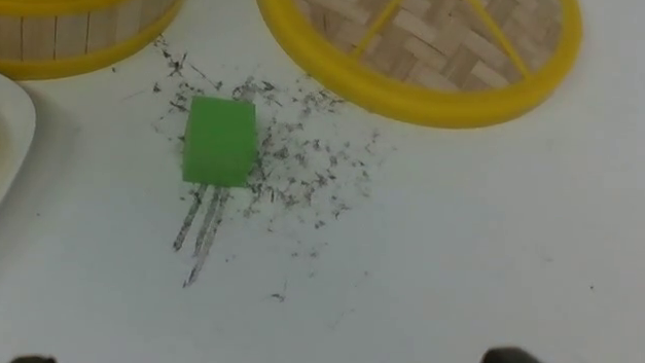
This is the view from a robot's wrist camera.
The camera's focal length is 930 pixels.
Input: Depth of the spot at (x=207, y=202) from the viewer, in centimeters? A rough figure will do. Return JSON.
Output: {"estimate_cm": 50}
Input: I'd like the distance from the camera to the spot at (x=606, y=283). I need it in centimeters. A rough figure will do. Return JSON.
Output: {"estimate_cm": 54}
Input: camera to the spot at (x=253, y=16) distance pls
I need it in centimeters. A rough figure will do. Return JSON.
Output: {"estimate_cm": 59}
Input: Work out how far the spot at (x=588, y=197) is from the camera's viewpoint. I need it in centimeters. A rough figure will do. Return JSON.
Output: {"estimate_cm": 57}
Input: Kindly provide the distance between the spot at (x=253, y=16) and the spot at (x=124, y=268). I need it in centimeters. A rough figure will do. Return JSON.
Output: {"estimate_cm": 20}
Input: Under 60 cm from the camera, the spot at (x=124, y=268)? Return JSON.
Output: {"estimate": true}
